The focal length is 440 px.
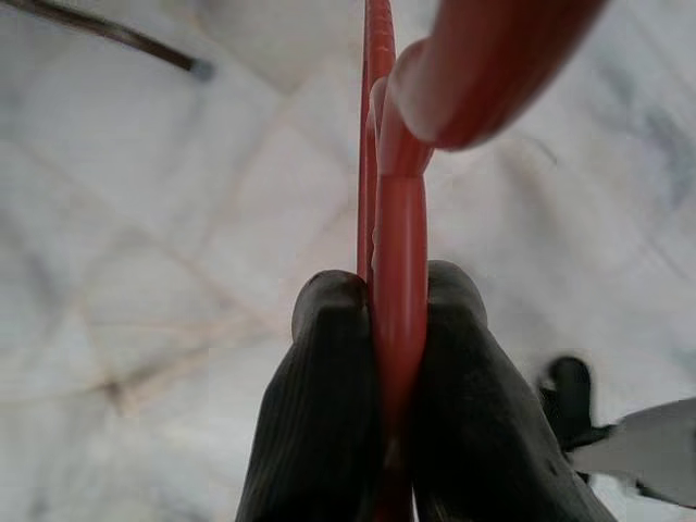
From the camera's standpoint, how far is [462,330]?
67 millimetres

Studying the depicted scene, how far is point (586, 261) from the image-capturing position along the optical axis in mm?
650

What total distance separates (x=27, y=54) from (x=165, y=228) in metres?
0.50

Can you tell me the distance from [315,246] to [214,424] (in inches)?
11.93

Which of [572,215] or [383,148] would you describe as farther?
[572,215]

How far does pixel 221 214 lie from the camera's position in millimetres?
653

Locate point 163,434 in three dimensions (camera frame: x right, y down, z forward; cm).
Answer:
(-28.0, 25.5, 65.8)

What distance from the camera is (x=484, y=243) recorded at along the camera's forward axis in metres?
0.65

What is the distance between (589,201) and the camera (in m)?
0.65

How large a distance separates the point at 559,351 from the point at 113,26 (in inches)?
31.53

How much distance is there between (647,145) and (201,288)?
0.69 metres

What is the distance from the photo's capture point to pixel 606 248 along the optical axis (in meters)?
0.65

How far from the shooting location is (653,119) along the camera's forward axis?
64.9 cm

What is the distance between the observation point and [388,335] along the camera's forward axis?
0.216 feet

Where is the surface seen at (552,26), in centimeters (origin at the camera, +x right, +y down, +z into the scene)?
(2.9, -3.4, 6.3)

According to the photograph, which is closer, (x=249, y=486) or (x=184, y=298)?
(x=249, y=486)

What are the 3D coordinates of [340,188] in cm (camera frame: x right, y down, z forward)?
(-1.7, -10.7, 65.0)

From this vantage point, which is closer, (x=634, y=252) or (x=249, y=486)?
(x=249, y=486)

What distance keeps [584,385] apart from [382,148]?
26.51 inches

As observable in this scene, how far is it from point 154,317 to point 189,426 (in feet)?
0.56

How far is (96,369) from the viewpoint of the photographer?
65.8 cm
